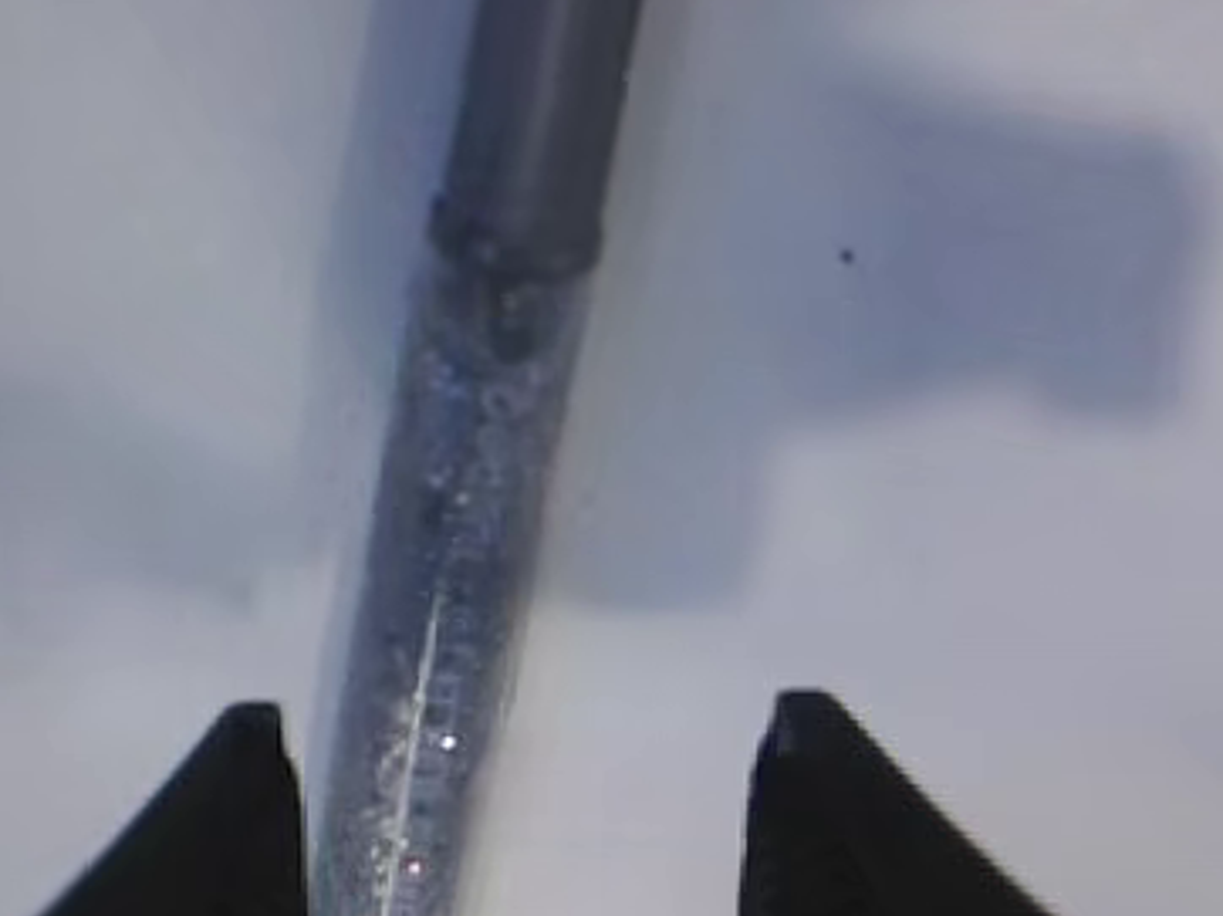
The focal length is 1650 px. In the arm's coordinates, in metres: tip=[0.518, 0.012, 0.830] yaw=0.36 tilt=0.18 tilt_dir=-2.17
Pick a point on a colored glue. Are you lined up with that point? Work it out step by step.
Colored glue: at (471, 545)
Where the gripper would land: (555, 506)
Offset right in the picture ≈ -0.008 m
Offset up in the picture ≈ -0.004 m
Picture right, in the arm's axes = (cos(yaw), sin(yaw)) = (cos(0.36), sin(0.36)) = (0.936, 0.352)
Picture up, in the arm's axes = (-sin(yaw), cos(yaw)) = (-0.352, 0.936)
Move = offset right × picture right + offset up × picture up = -0.008 × (0.936, 0.352) + (-0.004) × (-0.352, 0.936) = (-0.006, -0.007) m
Goal = tip + move = (0.518, 0.012) + (-0.006, -0.007) = (0.512, 0.005) m
Distance to move = √((-0.006)² + (-0.007)²) = 0.009 m
Lined up (within 0.02 m)? 0.009 < 0.02, so yes
